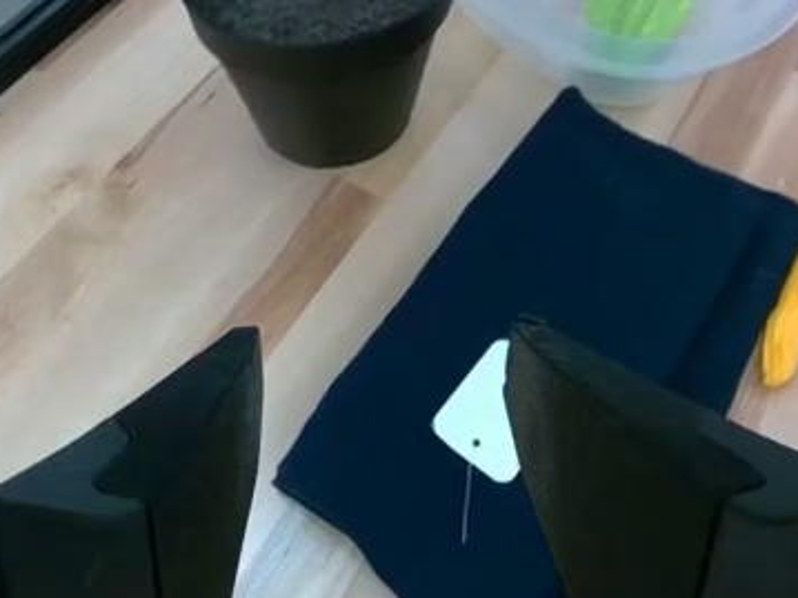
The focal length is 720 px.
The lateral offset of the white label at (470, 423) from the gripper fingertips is 4.9 centimeters right.
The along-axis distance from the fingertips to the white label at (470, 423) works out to 13.4 centimeters.
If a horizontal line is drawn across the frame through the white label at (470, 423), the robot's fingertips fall above it.
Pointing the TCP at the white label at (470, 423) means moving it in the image down.
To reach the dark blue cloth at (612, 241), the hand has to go right.
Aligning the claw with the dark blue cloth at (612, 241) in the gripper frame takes 11.9 centimeters right and 5.5 centimeters down.
